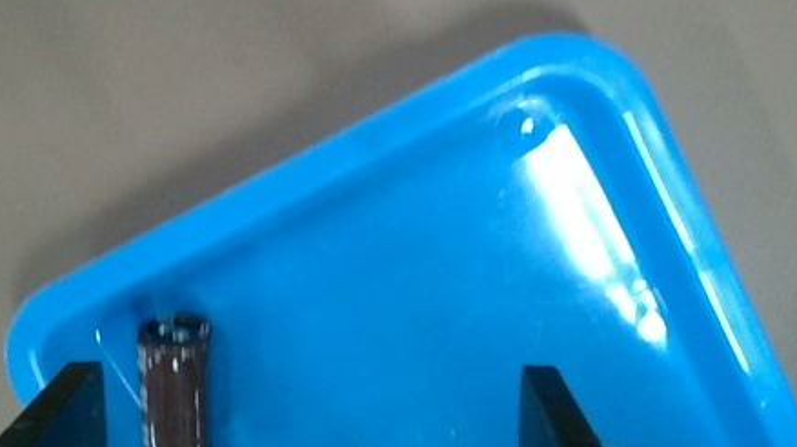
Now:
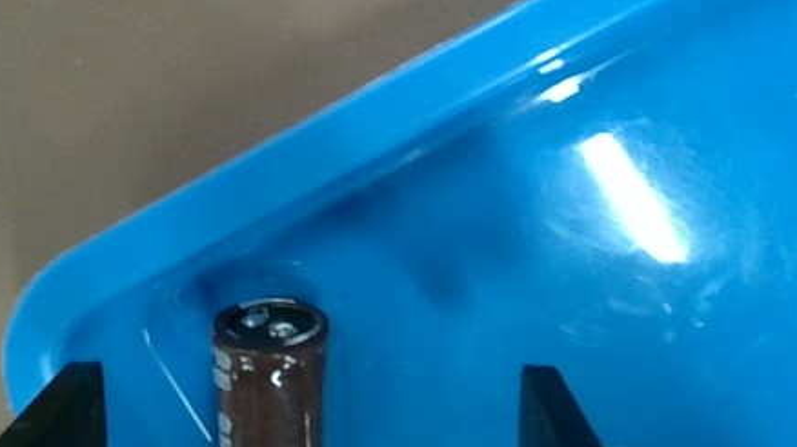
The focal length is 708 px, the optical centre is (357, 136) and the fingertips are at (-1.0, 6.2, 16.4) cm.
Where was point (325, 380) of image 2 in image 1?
[210, 365]
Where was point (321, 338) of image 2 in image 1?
[206, 340]
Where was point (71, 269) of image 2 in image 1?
[49, 299]
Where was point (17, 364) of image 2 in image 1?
[14, 359]
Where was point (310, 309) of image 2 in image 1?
[201, 321]
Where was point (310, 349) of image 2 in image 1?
[198, 348]
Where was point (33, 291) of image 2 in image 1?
[25, 313]
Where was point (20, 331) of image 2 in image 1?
[16, 337]
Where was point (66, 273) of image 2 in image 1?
[46, 302]
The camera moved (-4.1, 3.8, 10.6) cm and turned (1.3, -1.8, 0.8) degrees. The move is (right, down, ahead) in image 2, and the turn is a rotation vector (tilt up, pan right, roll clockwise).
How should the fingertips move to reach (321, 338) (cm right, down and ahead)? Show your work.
Match in image 1: (206, 340)
Lens distortion: small
Without the rotation = (206, 340) rotated by (-1.3, 1.8, -0.8) degrees = (231, 358)
Parallax in x = 231 - 321 = -90 px
Pixels from centre = 231 - 357 = -126 px
Depth = (focal length * move right - pixels from centre * move ahead) / parallax = (708 * (-4.1) - (-126) * 10.6) / (-90) = (-2902.8 - (-1335.6)) / (-90) = -1567.2 / (-90) = 17.4 cm
Right of the camera = (x - centre x) * depth / focal length = (321 - 357) * 17.4 / 708 = -0.9 cm
Down from the camera = (y - centre y) * depth / focal length = (338 - 136) * 17.4 / 708 = 5.0 cm
From the fingertips = (right, down, depth) - fingertips = (-0.9, 5.0, 17.4) - (-1.0, 6.2, 16.4) = (0.1, -1.2, 1.0) cm
Would closing now pinch that exact spot? maybe
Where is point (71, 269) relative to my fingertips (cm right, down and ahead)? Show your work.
Match in image 1: (49, 299)
Lens distortion: small
Without the rotation = (49, 299) rotated by (-1.3, 1.8, -0.8) degrees = (76, 318)
Parallax in y = 318 - 269 = 49 px
Pixels from centre = 318 - 136 = 182 px
Depth = (focal length * move down - pixels from centre * move ahead) / parallax = (708 * 3.8 - 182 * 10.6) / 49 = (2690.4 - 1929.2) / 49 = 761.2 / 49 = 15.5 cm
Right of the camera = (x - centre x) * depth / focal length = (71 - 357) * 15.5 / 708 = -6.3 cm
Down from the camera = (y - centre y) * depth / focal length = (269 - 136) * 15.5 / 708 = 2.9 cm
From the fingertips = (right, down, depth) - fingertips = (-6.3, 2.9, 15.5) - (-1.0, 6.2, 16.4) = (-5.3, -3.3, -0.9) cm
Would closing now pinch that exact spot? no
